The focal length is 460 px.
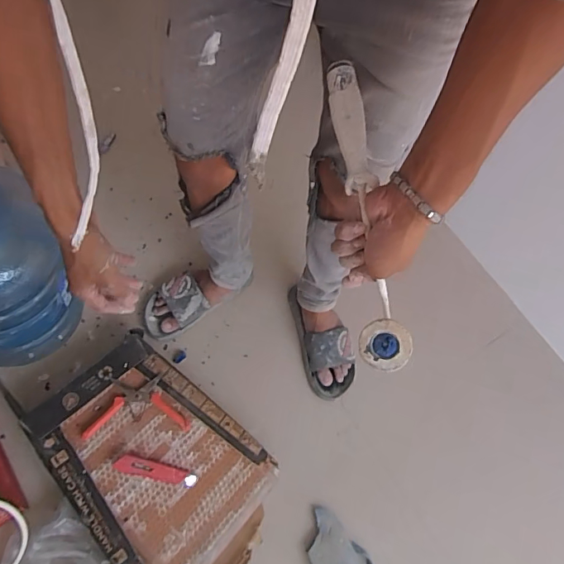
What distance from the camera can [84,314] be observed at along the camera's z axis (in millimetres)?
985

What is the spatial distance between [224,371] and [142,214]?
0.44 meters

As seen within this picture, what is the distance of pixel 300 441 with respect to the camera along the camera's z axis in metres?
1.02

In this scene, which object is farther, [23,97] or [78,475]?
[78,475]

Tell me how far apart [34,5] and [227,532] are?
0.82m

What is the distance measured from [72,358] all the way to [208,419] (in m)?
0.32

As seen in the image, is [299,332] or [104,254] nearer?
[104,254]

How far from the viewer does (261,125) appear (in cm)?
21.9

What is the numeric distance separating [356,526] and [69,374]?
667 millimetres

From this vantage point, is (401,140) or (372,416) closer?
(401,140)

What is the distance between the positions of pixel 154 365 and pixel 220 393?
170mm

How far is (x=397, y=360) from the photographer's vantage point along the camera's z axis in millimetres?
320

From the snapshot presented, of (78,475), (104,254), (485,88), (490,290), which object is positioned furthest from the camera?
(490,290)

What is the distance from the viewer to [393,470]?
1.05 metres

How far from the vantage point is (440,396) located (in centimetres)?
114.7

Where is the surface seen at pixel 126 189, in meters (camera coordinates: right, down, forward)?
(-0.388, -0.231, 1.146)

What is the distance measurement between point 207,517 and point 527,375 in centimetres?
82.3

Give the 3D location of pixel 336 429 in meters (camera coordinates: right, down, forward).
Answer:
(0.122, 0.328, 1.036)

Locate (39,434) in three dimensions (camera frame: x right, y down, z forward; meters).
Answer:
(-0.423, 0.266, 0.795)

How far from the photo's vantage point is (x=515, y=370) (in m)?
1.16

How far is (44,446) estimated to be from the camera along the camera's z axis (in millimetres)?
801

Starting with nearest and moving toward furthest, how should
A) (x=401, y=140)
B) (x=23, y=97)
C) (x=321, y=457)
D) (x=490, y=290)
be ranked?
(x=23, y=97)
(x=401, y=140)
(x=321, y=457)
(x=490, y=290)

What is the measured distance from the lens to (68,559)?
79.0 cm
